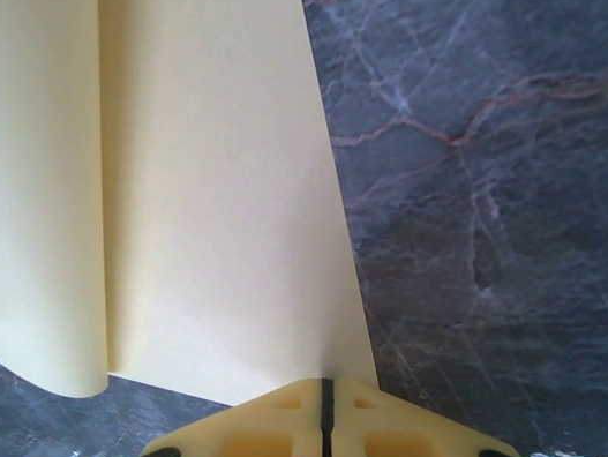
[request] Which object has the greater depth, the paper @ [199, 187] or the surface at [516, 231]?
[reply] The paper @ [199, 187] is the farther one.
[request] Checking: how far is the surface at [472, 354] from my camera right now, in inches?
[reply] About 3 inches from the camera.
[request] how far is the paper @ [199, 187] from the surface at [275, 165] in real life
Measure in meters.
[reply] It's about 0.02 meters.
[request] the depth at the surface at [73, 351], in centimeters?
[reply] 12 centimeters from the camera.
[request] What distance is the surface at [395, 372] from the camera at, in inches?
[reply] Its depth is about 3 inches.
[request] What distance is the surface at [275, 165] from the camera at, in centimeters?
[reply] Roughly 8 centimeters.
